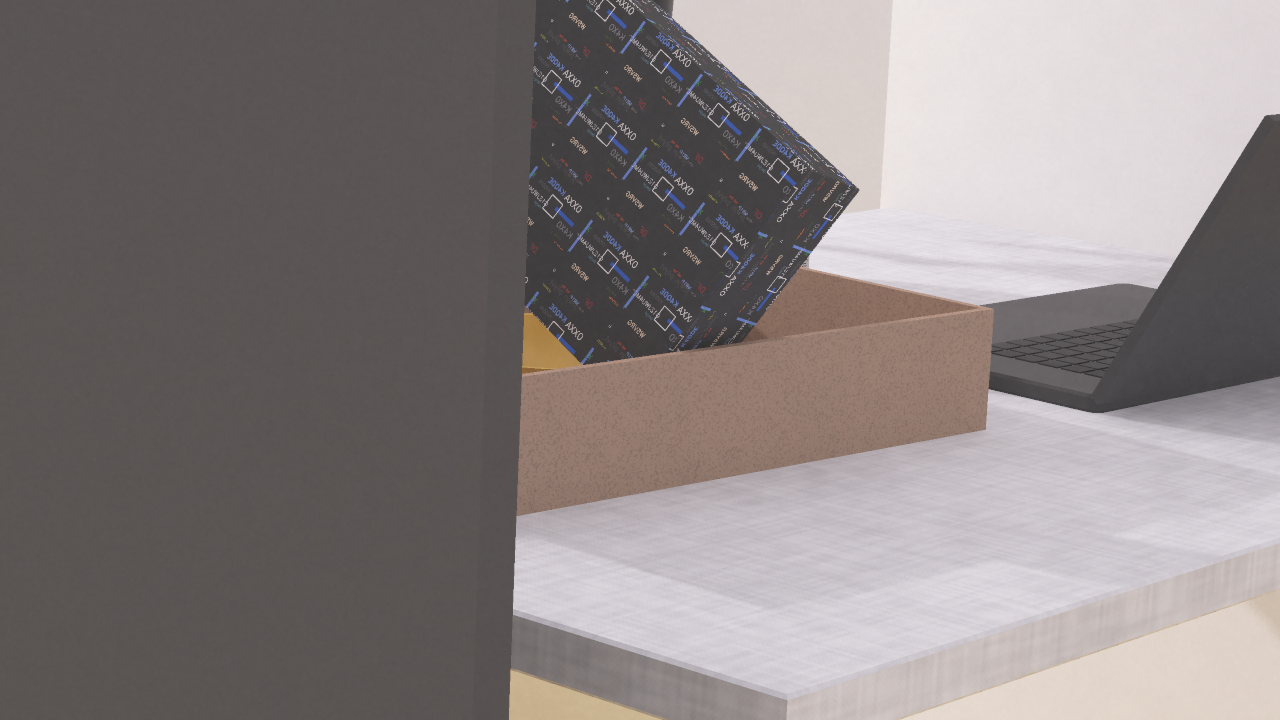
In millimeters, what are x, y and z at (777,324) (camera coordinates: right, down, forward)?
(89, -23, 1966)

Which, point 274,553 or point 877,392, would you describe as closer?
point 274,553

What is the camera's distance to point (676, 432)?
167.0 centimetres

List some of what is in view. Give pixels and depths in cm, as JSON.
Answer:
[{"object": "laptop", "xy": [1181, 325], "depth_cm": 190.2}]

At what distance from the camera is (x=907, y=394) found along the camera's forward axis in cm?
179.7

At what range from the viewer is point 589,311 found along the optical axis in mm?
1701

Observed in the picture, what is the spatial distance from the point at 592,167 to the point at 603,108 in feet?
0.112

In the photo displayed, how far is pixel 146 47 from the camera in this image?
1.238m

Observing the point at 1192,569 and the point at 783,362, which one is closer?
the point at 1192,569

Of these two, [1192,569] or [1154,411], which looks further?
[1154,411]

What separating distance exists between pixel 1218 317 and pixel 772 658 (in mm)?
656

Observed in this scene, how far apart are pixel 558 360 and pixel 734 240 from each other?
256 mm

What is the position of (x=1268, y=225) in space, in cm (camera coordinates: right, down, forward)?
(38.9, -8.3, 188.2)

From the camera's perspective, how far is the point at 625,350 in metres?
1.684

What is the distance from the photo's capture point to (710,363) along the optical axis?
1678mm

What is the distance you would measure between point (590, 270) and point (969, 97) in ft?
3.317

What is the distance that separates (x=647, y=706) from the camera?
1.377 meters

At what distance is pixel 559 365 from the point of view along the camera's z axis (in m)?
1.881
